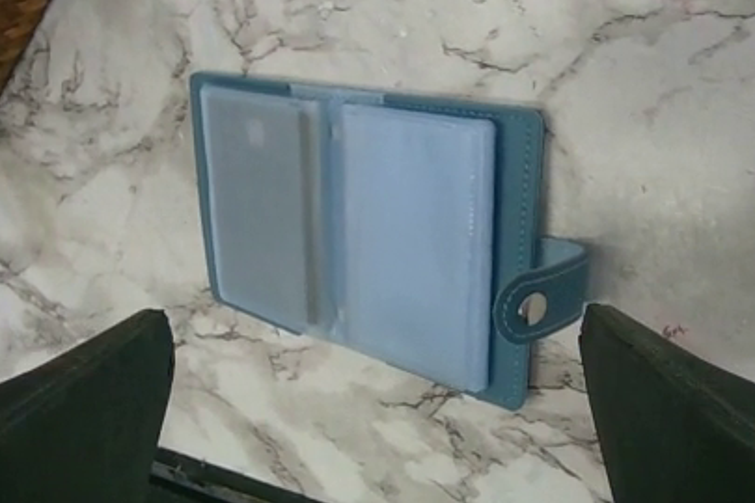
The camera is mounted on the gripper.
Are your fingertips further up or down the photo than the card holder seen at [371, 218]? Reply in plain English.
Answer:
In the photo, the fingertips appear further down.
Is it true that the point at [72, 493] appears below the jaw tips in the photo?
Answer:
Yes.
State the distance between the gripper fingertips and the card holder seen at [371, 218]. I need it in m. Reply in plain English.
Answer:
From the end effector fingertips to the card holder seen at [371, 218] it is 0.113 m.
